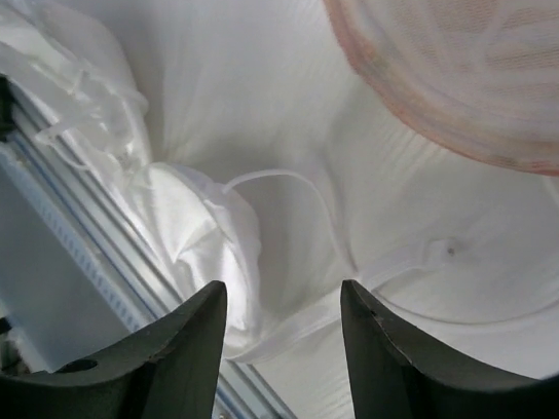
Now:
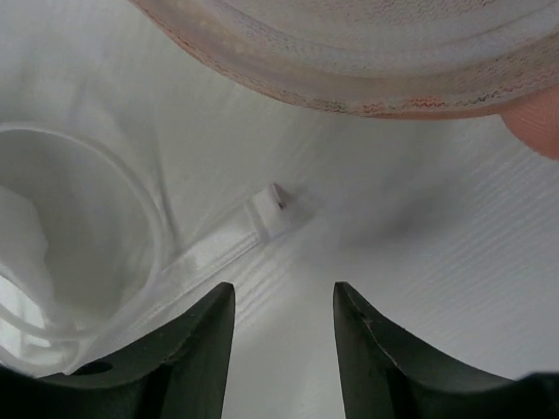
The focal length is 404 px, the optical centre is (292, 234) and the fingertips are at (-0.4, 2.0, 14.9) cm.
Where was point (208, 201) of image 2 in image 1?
[385, 240]
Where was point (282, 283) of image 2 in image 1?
[431, 305]
